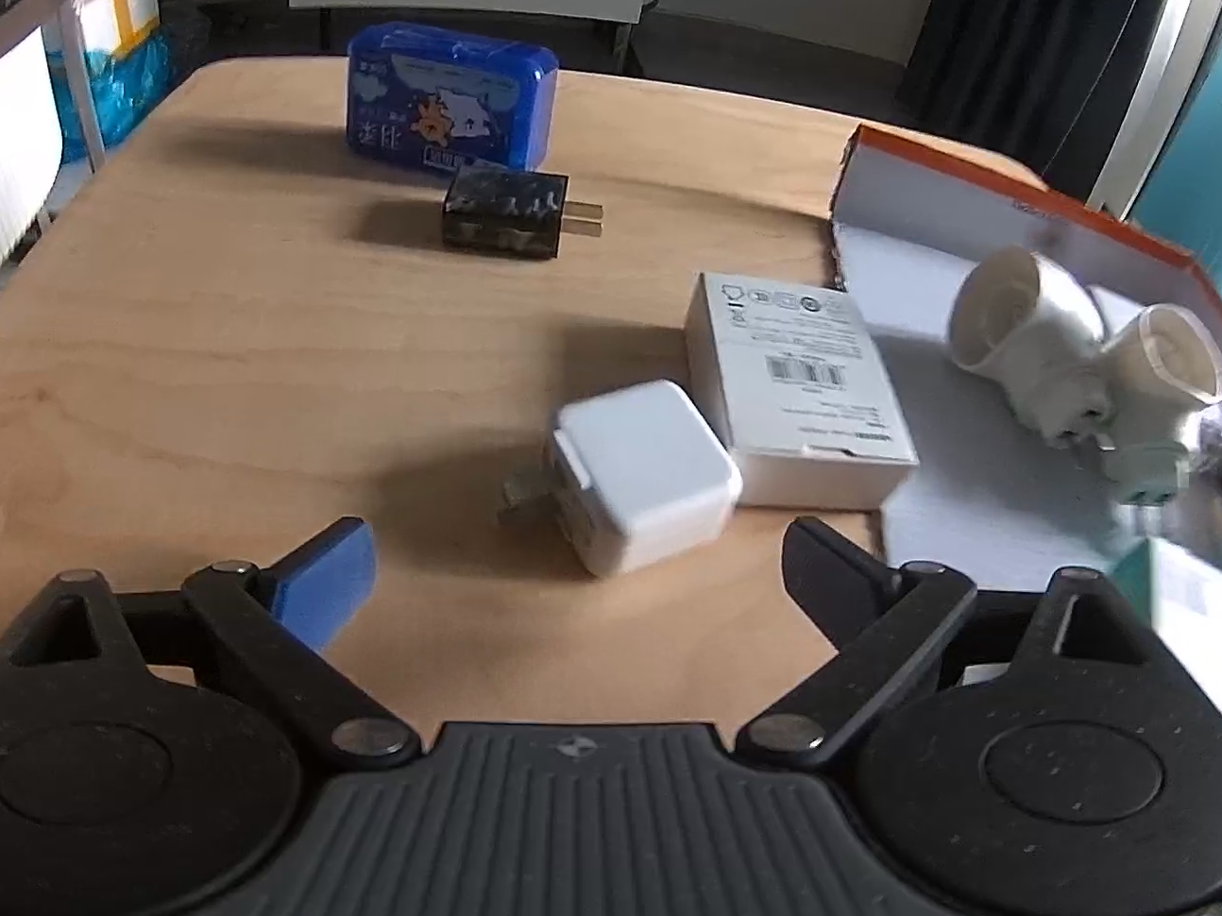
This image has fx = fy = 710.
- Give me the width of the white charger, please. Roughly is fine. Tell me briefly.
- roughly 5 centimetres
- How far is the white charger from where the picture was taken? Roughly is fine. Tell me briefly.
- Roughly 17 centimetres from the viewpoint.
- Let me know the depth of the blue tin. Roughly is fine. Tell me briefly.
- Maybe 27 centimetres.
